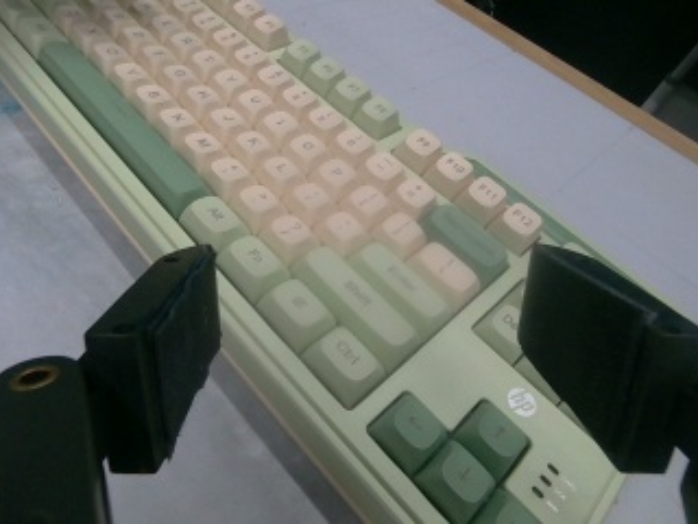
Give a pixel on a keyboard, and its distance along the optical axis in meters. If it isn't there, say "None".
(330, 271), 0.168m
